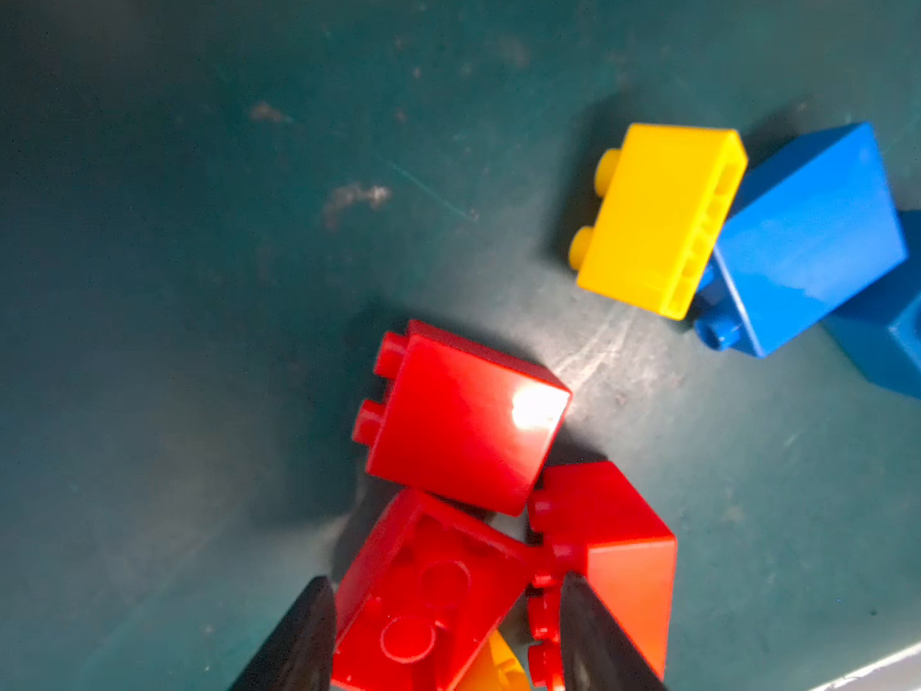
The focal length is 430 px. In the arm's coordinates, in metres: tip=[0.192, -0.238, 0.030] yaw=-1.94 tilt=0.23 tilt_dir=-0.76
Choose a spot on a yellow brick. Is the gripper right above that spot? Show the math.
Yellow brick: pixel (669, 179)
Where the gripper would land: (440, 573)
Offset right in the image ~ 0.043 m
Offset up in the image ~ 0.079 m
Image right, in the arm's axes = (cos(yaw), sin(yaw)) = (cos(-1.94), sin(-1.94)) = (-0.361, -0.933)
Image up, in the arm's axes = (-sin(yaw), cos(yaw)) = (0.933, -0.361)
Move = offset right * image right + offset up * image up = 0.043 * (-0.361, -0.933) + 0.079 * (0.933, -0.361) = (0.058, -0.069) m
Goal = tip + move = (0.192, -0.238) + (0.058, -0.069) = (0.250, -0.307) m
Distance to move = sqrt(0.058**2 + (-0.069)**2) = 0.090 m
Lined up (within 0.02 m)? 0.090 >= 0.02, so no
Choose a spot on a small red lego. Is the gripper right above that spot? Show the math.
Small red lego: pixel (459, 435)
Where the gripper would land: (440, 573)
Offset right in the image ~ 0.005 m
Offset up in the image ~ 0.029 m
Image right, in the arm's axes = (cos(yaw), sin(yaw)) = (cos(-1.94), sin(-1.94)) = (-0.361, -0.933)
Image up, in the arm's axes = (-sin(yaw), cos(yaw)) = (0.933, -0.361)
Move = offset right * image right + offset up * image up = 0.005 * (-0.361, -0.933) + 0.029 * (0.933, -0.361) = (0.025, -0.015) m
Goal = tip + move = (0.192, -0.238) + (0.025, -0.015) = (0.217, -0.253) m
Distance to move = sqrt(0.025**2 + (-0.015)**2) = 0.029 m
Lined up (within 0.02 m)? 0.029 >= 0.02, so no
